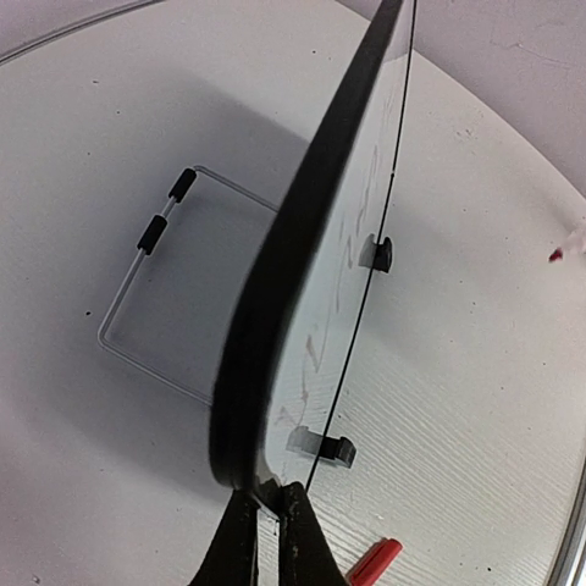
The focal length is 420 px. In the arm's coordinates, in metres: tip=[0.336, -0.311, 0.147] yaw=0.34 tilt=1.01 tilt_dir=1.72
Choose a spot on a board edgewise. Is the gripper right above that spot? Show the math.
Board edgewise: at (302, 263)
Going straight down, the gripper lands at: (201, 500)
Offset right in the image ≈ -0.016 m (measured parallel to the ground, though from here the point appears right of the landing spot)
Offset up in the image ≈ 0.025 m
Image right, in the arm's axes = (cos(yaw), sin(yaw)) = (cos(0.34), sin(0.34)) = (0.943, 0.333)
Image up, in the arm's axes = (-sin(yaw), cos(yaw)) = (-0.333, 0.943)
Move = offset right × image right + offset up × image up = -0.016 × (0.943, 0.333) + 0.025 × (-0.333, 0.943) = (-0.023, 0.018) m
New position = tip + move = (0.336, -0.311) + (-0.023, 0.018) = (0.313, -0.293) m
Length of the move = √((-0.023)² + 0.018²) = 0.029 m
Lined up (within 0.02 m)? 0.029 ≥ 0.02, so no
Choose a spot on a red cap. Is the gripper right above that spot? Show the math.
Red cap: at (375, 562)
Going straight down, the gripper lands at: (201, 500)
Offset right in the image ≈ 0.109 m
Offset up in the image ≈ -0.042 m
Image right, in the arm's axes = (cos(yaw), sin(yaw)) = (cos(0.34), sin(0.34)) = (0.943, 0.333)
Image up, in the arm's axes = (-sin(yaw), cos(yaw)) = (-0.333, 0.943)
Move = offset right × image right + offset up × image up = 0.109 × (0.943, 0.333) + (-0.042) × (-0.333, 0.943) = (0.117, -0.003) m
New position = tip + move = (0.336, -0.311) + (0.117, -0.003) = (0.453, -0.314) m
Length of the move = √(0.117² + (-0.003)²) = 0.117 m
Lined up (within 0.02 m)? 0.117 ≥ 0.02, so no
